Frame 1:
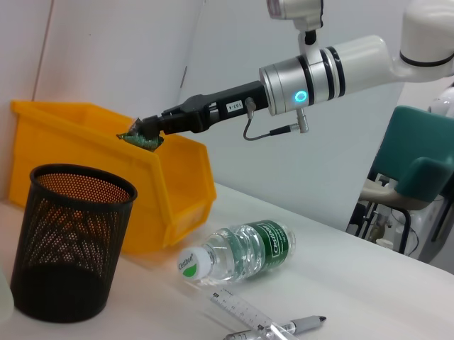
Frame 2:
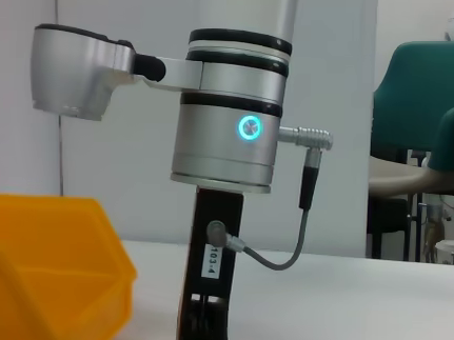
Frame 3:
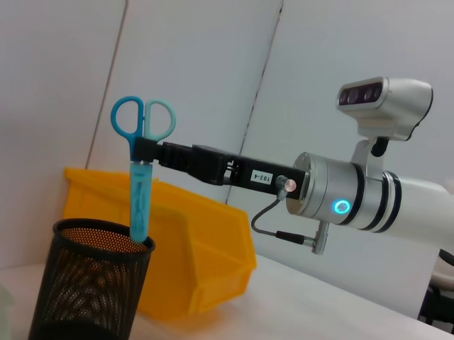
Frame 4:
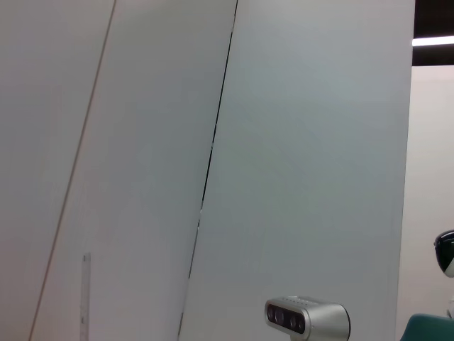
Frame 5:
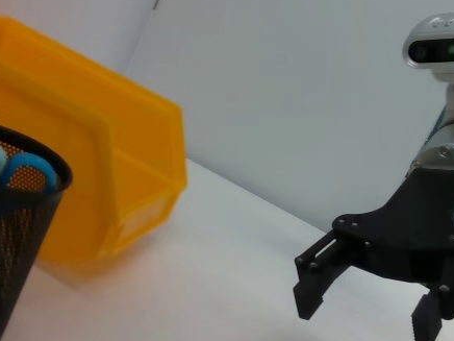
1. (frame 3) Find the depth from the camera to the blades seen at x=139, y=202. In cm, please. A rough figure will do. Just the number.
37
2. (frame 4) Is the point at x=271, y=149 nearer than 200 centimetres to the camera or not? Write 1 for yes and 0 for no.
1
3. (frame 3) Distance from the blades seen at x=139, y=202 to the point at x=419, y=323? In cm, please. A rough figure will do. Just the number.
55
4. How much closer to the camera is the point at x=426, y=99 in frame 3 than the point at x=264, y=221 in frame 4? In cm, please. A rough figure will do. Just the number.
53
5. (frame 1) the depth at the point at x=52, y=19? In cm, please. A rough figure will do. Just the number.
49
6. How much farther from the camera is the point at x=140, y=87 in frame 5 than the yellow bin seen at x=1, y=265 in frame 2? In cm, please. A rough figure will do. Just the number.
16
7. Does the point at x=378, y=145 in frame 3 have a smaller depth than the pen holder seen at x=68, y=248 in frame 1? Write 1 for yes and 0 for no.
0
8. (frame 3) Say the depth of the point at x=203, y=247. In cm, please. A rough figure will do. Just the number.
57
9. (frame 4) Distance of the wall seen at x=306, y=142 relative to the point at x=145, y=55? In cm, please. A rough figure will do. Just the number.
38
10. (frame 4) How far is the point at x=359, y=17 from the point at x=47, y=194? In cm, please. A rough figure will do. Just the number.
74
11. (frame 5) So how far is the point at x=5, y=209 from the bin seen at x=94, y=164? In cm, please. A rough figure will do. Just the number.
12
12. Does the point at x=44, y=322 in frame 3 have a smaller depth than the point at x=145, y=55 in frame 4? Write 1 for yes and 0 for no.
1
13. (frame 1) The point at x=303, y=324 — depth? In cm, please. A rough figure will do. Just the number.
43
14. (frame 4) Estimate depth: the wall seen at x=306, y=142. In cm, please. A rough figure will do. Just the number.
90
